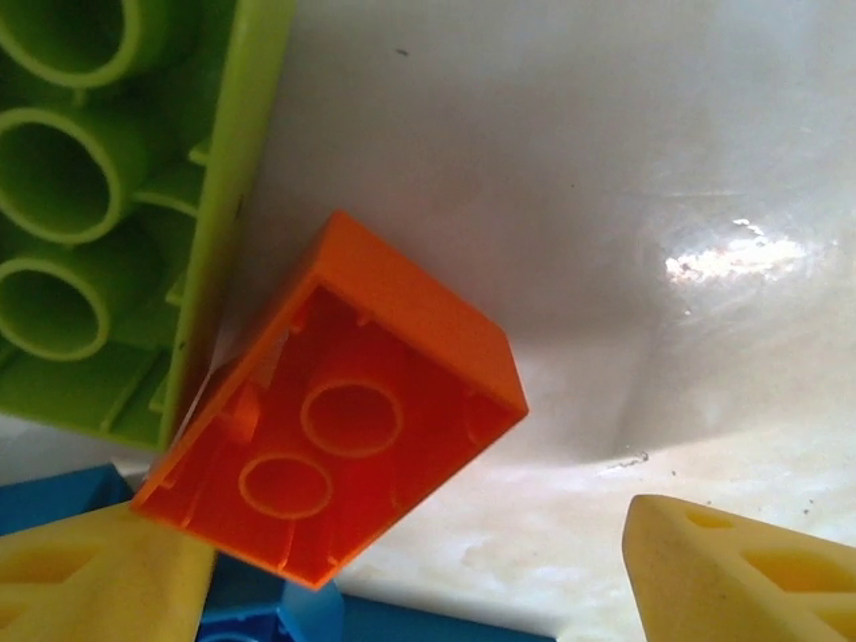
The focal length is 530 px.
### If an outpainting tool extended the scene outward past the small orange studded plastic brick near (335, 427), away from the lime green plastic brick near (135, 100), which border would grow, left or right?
right

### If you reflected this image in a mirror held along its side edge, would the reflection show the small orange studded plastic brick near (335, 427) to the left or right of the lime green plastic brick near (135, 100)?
left

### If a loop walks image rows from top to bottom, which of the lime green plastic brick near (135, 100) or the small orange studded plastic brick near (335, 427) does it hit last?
the small orange studded plastic brick

